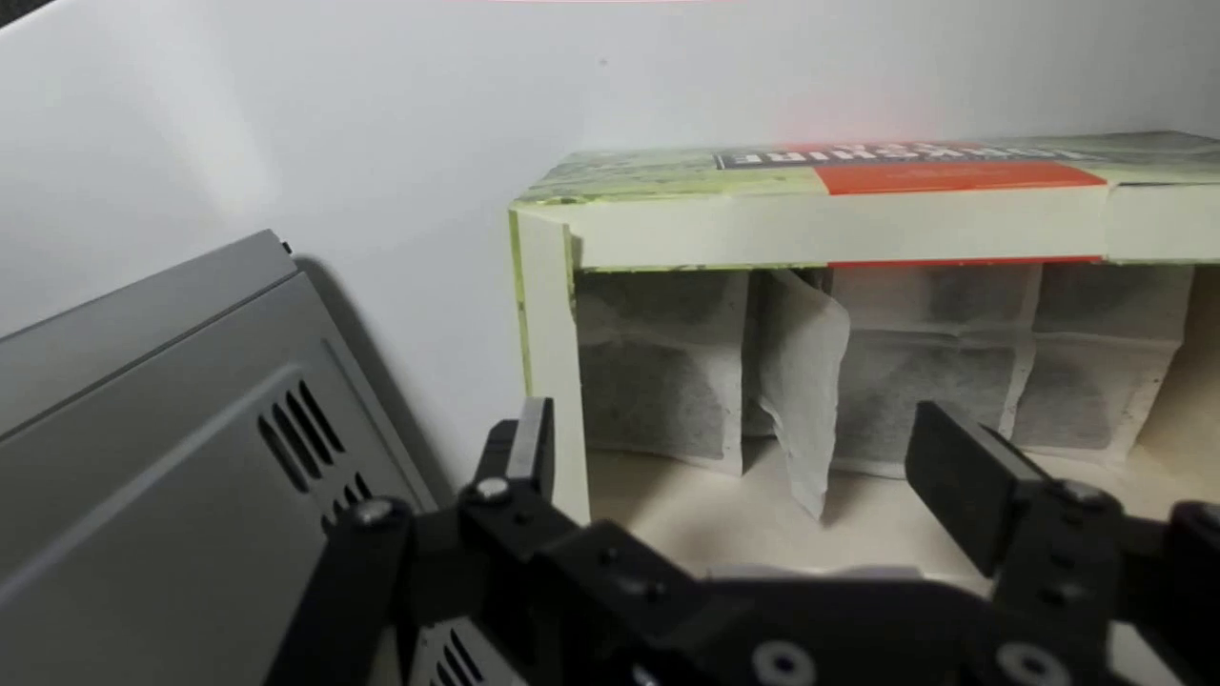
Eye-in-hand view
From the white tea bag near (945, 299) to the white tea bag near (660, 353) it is 10 cm.
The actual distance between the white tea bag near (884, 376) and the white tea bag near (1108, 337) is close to 8 cm.
